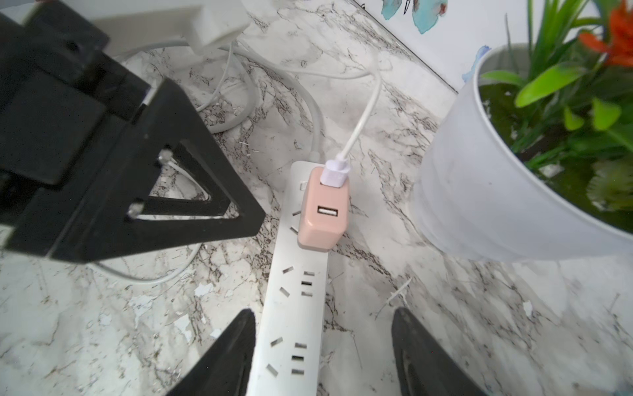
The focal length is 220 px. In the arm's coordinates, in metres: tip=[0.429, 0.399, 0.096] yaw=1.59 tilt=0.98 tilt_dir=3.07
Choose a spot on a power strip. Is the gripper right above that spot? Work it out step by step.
Power strip: at (291, 328)
Spot straight below the gripper: (308, 324)
Error right in the image ≈ -0.011 m
Error up in the image ≈ -0.002 m
Image right, in the arm's axes = (cos(yaw), sin(yaw)) = (cos(1.59), sin(1.59)) = (-0.019, 1.000)
Image up, in the arm's axes = (-sin(yaw), cos(yaw)) = (-1.000, -0.019)
Move = error right × image right + error up × image up = -0.011 × (-0.019, 1.000) + (-0.002) × (-1.000, -0.019) = (0.002, -0.011) m
Goal = tip + move = (0.429, 0.399) + (0.002, -0.011) = (0.431, 0.388) m
Distance to move = √(0.002² + (-0.011)²) = 0.011 m
Lined up (within 0.02 m)? 0.011 < 0.02, so yes
